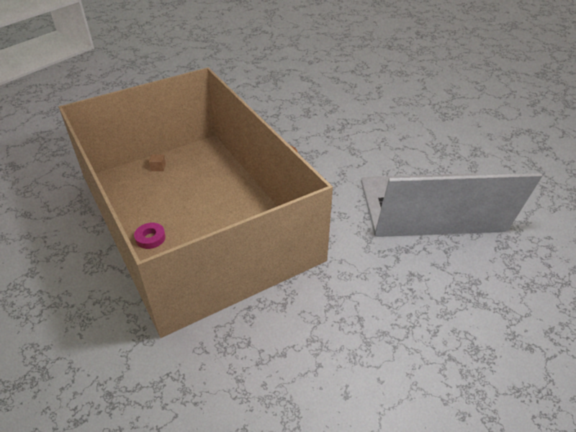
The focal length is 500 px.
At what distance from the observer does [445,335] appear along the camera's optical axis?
0.994 metres

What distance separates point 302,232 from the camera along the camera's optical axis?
102.7 cm

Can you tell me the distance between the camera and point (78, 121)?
125.9 cm

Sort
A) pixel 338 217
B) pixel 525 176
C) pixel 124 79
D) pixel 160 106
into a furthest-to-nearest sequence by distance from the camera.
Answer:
pixel 124 79 → pixel 160 106 → pixel 338 217 → pixel 525 176

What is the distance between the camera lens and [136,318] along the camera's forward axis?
1.024 m

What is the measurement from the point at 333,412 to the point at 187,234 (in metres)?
0.546

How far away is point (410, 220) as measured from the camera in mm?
1146

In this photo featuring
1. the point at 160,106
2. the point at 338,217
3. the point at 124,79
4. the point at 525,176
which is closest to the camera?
the point at 525,176

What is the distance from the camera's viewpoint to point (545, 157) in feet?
4.686

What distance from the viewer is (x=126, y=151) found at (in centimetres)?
138.1

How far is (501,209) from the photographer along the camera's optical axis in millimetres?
1129

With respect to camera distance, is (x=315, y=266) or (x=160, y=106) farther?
(x=160, y=106)

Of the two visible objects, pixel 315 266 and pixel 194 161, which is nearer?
pixel 315 266

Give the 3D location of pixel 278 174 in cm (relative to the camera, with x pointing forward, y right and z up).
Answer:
(119.2, -2.3, 9.9)

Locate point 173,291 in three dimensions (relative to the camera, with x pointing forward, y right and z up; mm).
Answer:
(927, -214, -141)

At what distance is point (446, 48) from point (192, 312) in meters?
1.518

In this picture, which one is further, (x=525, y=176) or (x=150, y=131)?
(x=150, y=131)

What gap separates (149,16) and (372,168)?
1384 mm

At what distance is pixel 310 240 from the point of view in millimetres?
1058

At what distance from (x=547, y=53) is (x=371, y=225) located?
1.239 m

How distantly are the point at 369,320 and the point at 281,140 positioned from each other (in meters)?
0.433

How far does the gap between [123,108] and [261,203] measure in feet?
1.440

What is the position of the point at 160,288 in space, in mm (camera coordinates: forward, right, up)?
(903, -231, -131)
